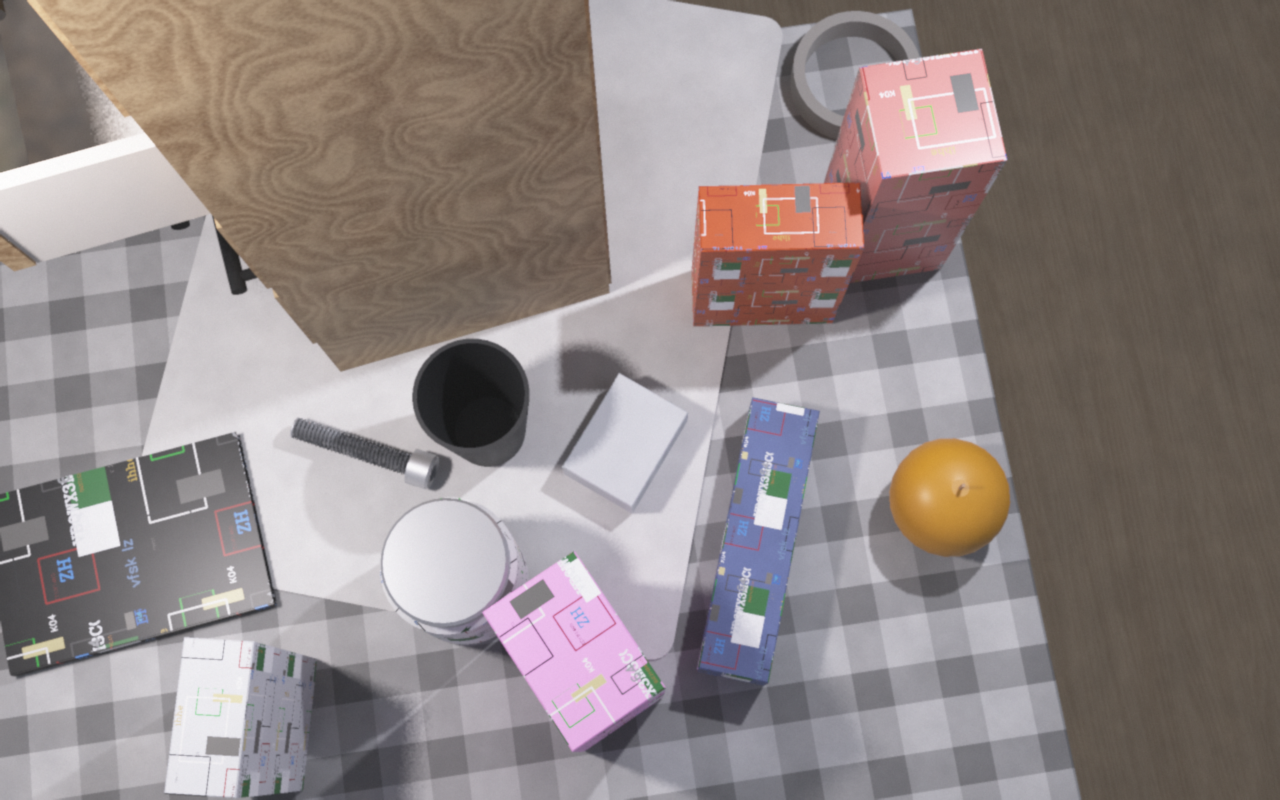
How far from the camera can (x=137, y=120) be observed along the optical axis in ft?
2.07

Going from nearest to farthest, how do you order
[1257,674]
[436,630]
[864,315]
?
[436,630] < [864,315] < [1257,674]

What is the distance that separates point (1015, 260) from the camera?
6.441 feet

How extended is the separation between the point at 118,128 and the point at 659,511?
43.2 cm

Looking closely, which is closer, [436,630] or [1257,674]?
[436,630]

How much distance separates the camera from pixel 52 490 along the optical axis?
1022mm

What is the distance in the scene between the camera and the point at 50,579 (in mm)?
1008

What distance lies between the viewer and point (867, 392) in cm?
104.7

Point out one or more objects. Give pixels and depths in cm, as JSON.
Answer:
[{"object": "box", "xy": [575, 653], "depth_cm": 85.7}]

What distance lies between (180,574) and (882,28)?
62.8 cm

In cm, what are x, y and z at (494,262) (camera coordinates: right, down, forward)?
(-9.1, -8.6, 93.0)

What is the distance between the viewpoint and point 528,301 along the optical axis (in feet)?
3.36

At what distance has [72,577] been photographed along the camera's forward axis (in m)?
1.01

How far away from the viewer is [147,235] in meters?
1.08

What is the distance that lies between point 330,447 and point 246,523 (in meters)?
0.08

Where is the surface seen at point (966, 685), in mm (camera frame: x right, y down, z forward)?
(219, 192, 1000)

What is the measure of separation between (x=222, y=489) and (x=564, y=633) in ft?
0.99

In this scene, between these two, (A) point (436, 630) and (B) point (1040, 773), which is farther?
(B) point (1040, 773)
